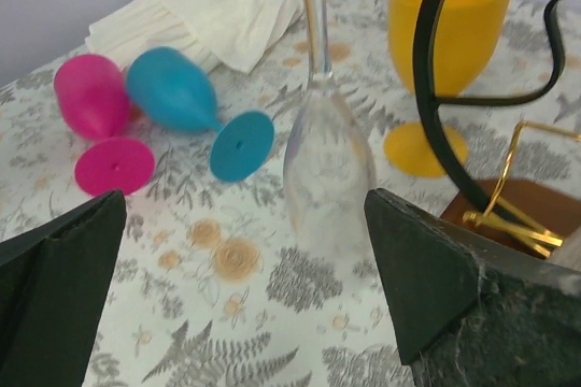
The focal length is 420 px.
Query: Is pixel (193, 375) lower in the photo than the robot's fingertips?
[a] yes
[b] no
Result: [a] yes
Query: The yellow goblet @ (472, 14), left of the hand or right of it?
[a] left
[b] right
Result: [b] right
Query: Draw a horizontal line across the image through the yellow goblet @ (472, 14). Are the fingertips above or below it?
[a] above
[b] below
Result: [b] below
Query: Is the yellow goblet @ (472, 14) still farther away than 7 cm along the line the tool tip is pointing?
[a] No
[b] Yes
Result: [b] Yes
